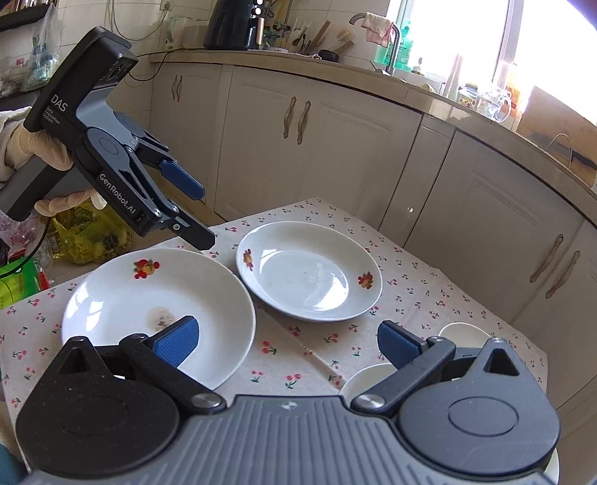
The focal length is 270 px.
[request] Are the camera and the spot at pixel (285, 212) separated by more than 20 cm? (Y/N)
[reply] Y.
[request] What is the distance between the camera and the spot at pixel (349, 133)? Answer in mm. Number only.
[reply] 700
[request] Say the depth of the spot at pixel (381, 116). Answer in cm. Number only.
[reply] 61.9
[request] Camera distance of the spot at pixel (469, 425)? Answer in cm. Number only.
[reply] 4.1
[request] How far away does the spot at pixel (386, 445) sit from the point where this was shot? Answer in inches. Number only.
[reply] 1.6
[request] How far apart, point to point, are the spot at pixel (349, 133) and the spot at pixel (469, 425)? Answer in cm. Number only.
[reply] 76.7
